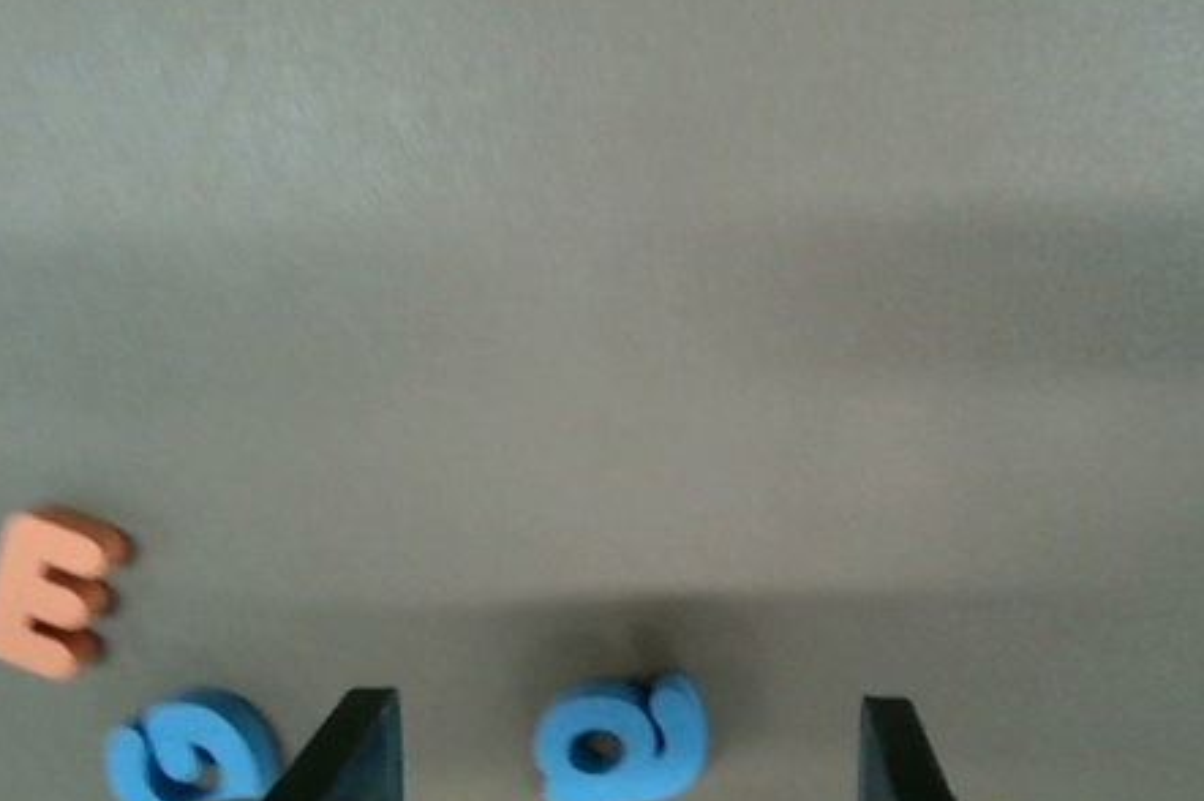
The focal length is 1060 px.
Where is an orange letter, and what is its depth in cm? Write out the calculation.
Position in the image: (47, 589)
Edge pixels: (25, 670), (74, 514)
Size in the image = sqrt((74 - 25)^2 + (670 - 514)^2) = 164 px
Actual size ≈ 3.4 cm
Distance = focal length * actual size / size in the image = 1060 * 3.4 / 164 = 22.0 cm
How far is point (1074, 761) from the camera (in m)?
0.212
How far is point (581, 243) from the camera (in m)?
0.199
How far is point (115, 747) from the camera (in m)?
0.212
